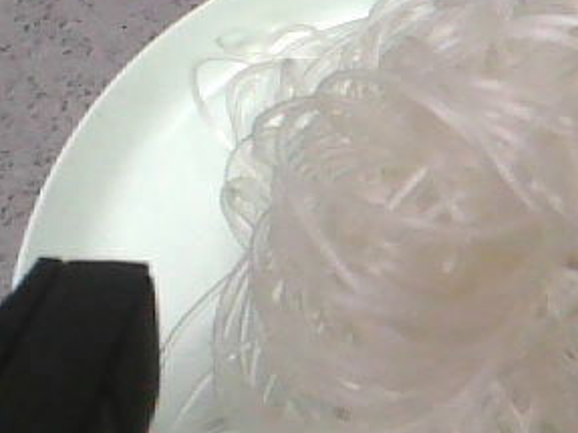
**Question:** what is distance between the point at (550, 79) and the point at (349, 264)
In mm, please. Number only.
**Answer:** 47

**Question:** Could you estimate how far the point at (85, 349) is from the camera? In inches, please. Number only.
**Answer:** 3.8

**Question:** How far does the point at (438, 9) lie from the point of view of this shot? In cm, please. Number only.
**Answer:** 16.9

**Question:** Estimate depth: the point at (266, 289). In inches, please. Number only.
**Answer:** 7.3

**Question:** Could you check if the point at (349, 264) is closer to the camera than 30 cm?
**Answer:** yes

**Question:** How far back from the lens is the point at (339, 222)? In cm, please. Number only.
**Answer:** 17.5

